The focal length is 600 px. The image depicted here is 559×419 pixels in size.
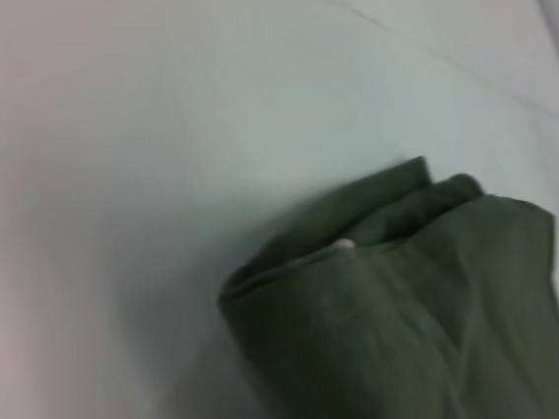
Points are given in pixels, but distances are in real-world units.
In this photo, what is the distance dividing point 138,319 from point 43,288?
34mm

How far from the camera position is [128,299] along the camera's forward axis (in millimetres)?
202

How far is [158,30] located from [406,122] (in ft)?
0.65

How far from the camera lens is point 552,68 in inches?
28.92

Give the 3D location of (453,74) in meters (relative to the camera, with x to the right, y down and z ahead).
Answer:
(0.142, -0.111, 0.497)

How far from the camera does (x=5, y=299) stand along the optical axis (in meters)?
0.17

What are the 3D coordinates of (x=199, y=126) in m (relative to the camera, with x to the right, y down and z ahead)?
(-0.034, -0.036, 0.258)

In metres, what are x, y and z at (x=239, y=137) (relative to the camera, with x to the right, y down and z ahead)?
(-0.018, -0.033, 0.274)

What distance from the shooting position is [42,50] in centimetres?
21.4

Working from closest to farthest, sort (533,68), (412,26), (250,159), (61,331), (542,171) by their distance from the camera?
(61,331), (250,159), (412,26), (542,171), (533,68)

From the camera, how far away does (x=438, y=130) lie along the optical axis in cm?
43.5

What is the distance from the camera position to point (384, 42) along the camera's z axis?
42.2 centimetres

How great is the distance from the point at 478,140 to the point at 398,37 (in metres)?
0.11

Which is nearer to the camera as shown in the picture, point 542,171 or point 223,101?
point 223,101

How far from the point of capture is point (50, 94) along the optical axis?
21.0 centimetres

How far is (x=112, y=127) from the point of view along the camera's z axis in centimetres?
22.4

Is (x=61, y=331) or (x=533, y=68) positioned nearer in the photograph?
(x=61, y=331)

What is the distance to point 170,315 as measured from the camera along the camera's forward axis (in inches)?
8.35

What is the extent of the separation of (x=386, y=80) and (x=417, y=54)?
2.73 inches

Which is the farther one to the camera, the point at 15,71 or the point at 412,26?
the point at 412,26

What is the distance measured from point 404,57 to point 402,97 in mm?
43

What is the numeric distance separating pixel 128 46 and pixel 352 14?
20.1cm

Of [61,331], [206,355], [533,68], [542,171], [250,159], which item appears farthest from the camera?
[533,68]
